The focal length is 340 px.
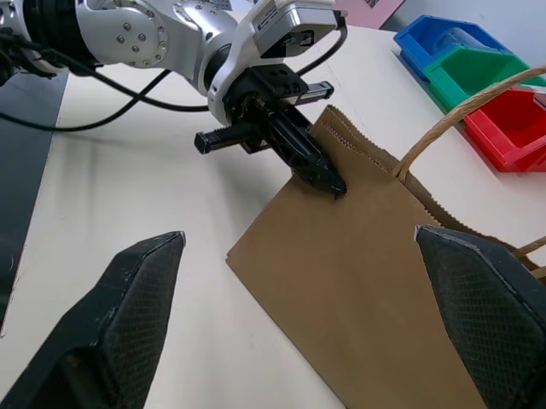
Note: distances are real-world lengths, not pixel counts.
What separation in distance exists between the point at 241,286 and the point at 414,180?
16.0 cm

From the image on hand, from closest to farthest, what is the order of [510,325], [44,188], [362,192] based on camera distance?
[510,325] → [362,192] → [44,188]

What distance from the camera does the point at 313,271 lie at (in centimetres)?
23.3

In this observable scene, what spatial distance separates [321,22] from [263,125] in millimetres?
74

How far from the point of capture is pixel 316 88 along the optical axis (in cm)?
26.2

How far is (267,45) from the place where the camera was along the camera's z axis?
0.21 meters

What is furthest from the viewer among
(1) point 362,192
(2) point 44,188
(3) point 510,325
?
(2) point 44,188

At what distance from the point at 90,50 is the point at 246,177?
17.2 centimetres

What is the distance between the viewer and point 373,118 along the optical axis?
53.6cm

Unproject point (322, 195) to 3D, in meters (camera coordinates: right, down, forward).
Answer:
(0.036, -0.006, 0.223)

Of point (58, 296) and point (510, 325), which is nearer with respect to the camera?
point (510, 325)

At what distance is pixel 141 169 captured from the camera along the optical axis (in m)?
0.32

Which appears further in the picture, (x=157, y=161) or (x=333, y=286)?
(x=157, y=161)

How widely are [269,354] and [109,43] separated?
0.26 metres

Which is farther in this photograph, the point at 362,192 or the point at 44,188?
the point at 44,188

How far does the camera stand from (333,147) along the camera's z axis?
0.21 m

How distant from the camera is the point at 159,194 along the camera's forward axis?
1.005ft

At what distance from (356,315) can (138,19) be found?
25.2 centimetres

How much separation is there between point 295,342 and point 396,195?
139 mm

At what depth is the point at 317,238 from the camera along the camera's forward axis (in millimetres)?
228

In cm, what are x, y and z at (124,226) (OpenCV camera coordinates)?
(-12.0, 1.8, 28.0)

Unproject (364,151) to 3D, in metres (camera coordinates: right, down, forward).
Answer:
(0.057, -0.032, 0.201)

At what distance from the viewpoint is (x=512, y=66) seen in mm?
632
